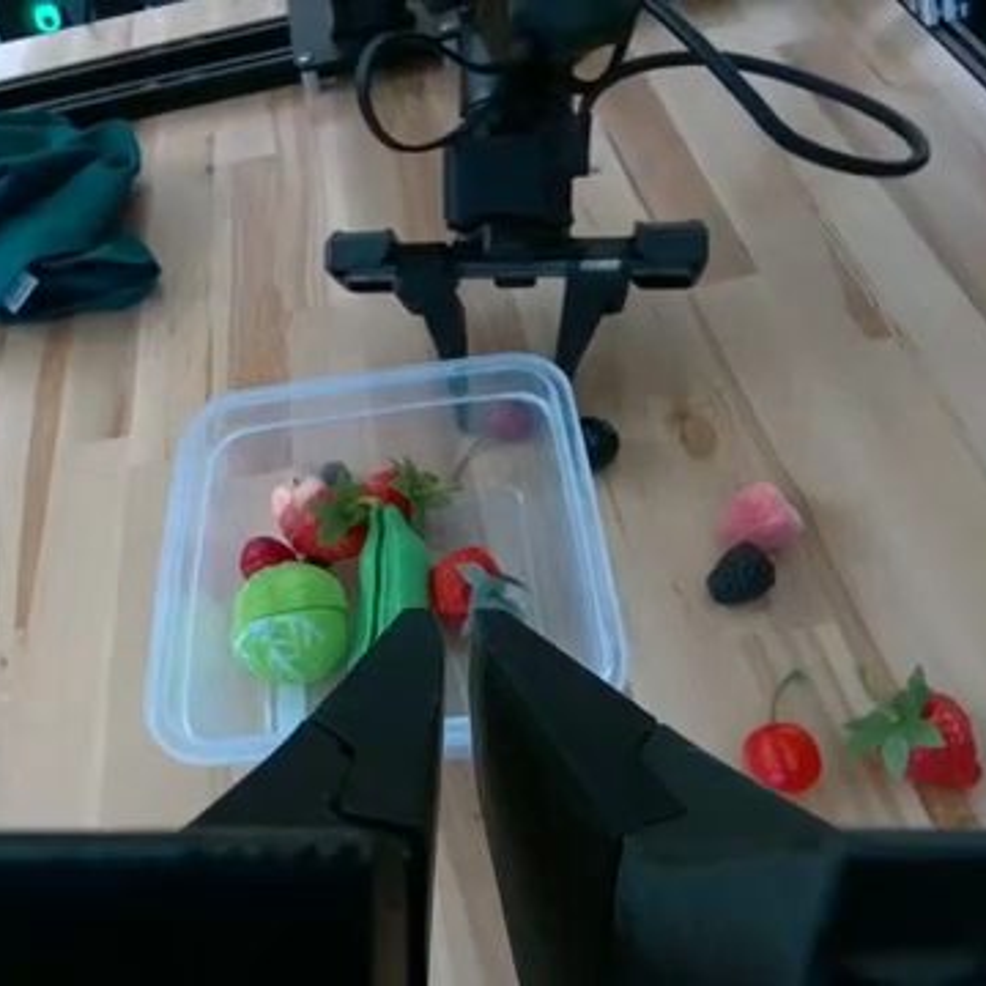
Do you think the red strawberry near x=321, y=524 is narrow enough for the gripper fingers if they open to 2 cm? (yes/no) No
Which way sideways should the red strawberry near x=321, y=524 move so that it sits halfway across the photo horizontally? right
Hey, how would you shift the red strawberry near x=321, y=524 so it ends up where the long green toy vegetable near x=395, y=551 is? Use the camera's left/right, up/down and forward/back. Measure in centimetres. right: 3.4, down: 1.2, back: 1.8
